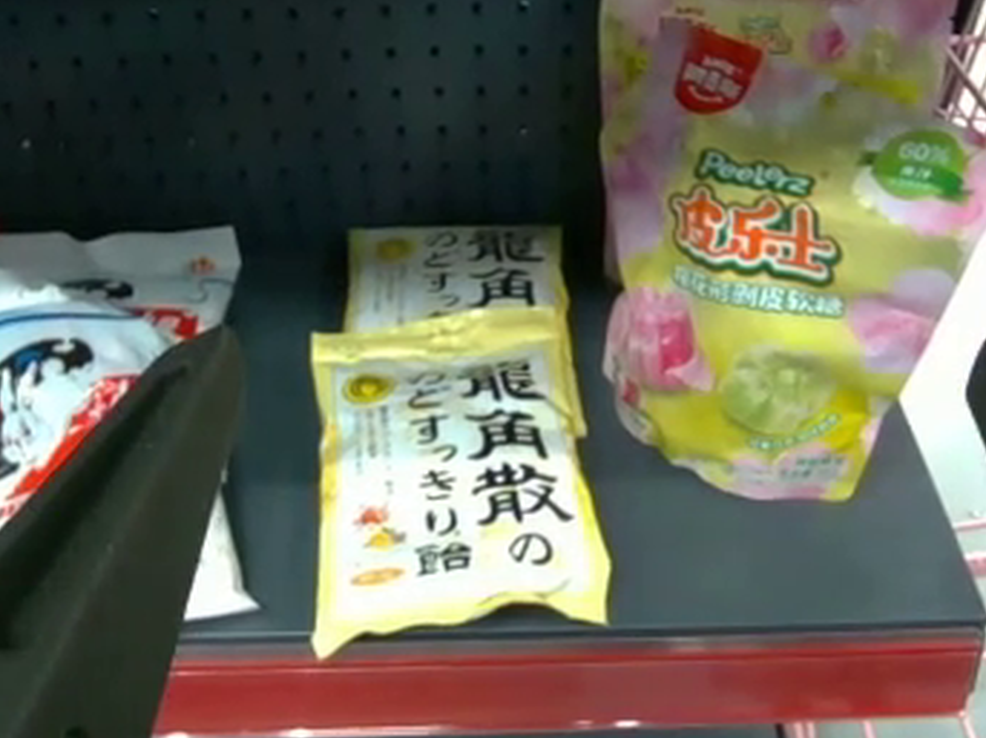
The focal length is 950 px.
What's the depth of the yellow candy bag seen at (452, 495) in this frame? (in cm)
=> The camera is 41.6 cm from the yellow candy bag seen at (452, 495).
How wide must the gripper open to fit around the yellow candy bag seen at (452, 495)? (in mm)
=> It measures about 116 mm.
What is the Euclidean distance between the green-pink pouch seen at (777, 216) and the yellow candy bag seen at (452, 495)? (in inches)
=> Looks like 7.1 in.
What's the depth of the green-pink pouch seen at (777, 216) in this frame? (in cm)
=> Approximately 37.3 cm.
